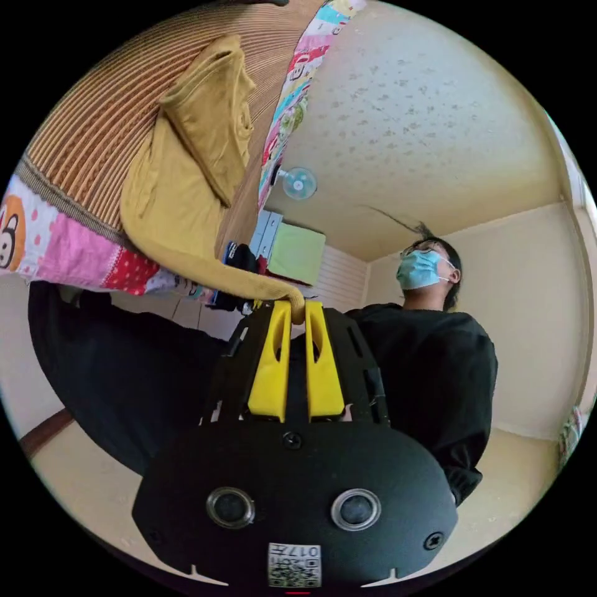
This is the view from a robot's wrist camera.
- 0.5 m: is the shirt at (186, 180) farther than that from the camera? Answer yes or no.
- no
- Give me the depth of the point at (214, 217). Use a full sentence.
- The range from the camera to the point at (214, 217) is 0.416 m.
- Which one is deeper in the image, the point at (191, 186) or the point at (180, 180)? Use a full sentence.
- In terms of distance to the camera, between the point at (180, 180) and the point at (191, 186) the larger belongs to the point at (191, 186).
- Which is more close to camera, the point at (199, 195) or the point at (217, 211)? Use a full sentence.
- Weighing the point at (199, 195) against the point at (217, 211) for camera distance, the nearer is the point at (199, 195).
